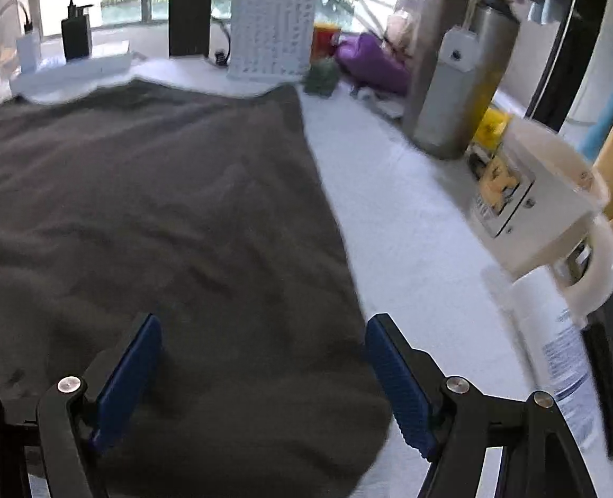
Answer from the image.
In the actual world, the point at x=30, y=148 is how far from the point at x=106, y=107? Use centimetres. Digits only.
8.3
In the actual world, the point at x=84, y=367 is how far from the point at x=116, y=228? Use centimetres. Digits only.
8.0
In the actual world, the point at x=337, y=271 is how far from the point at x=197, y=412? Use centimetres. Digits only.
9.6
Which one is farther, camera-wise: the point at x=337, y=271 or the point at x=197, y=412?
point at x=337, y=271
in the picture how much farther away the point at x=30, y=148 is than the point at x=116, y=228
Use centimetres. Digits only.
3.2
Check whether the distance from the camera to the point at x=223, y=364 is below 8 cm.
No.
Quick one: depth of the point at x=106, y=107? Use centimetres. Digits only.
23.9
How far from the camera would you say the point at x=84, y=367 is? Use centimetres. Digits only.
10.4
